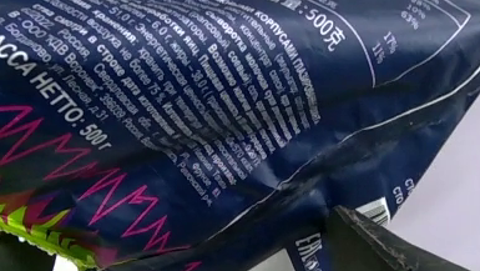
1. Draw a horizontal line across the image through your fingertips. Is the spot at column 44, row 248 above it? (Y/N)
N
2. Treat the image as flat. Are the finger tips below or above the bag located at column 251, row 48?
below
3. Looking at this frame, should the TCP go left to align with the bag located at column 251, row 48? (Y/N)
N
